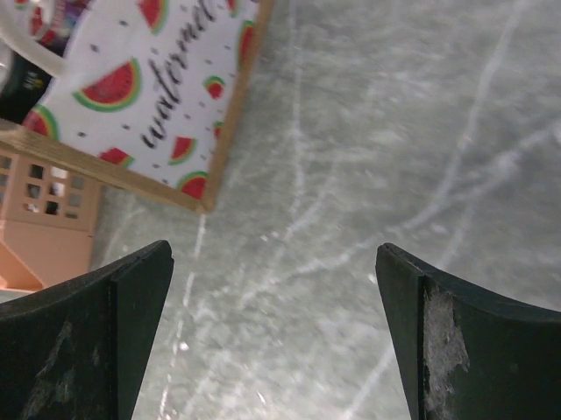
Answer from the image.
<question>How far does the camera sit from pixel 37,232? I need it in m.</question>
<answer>0.342</answer>
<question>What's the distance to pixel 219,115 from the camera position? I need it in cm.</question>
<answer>30.9</answer>
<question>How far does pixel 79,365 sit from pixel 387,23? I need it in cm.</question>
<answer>29.0</answer>
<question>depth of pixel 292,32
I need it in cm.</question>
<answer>31.1</answer>
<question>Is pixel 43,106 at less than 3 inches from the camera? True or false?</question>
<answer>False.</answer>
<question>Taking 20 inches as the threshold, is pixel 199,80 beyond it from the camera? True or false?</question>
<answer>False.</answer>
